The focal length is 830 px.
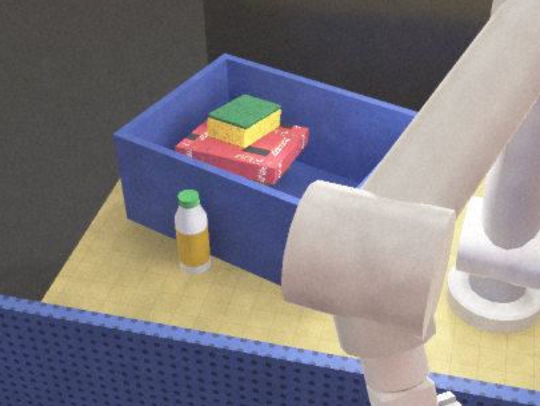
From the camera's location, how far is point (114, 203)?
1.423 meters

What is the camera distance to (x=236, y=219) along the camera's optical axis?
1.229 meters

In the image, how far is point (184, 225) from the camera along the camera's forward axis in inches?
48.14

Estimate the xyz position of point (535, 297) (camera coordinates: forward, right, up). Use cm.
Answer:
(118.0, 37.8, -13.4)

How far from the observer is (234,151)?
129.0cm

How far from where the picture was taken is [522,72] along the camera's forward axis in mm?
757

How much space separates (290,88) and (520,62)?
2.266 ft

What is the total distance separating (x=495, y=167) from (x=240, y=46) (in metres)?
0.976

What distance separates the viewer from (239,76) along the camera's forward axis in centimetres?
147.1

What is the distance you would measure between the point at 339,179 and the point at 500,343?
1.419 feet

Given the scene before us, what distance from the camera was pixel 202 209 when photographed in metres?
1.233

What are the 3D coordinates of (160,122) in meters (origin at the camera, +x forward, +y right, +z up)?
(1.358, -0.179, 0.132)

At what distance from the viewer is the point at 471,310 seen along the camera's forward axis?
1.166 meters

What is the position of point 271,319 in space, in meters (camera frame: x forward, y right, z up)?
(1.203, 0.002, -0.170)

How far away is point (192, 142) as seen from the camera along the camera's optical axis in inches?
51.51
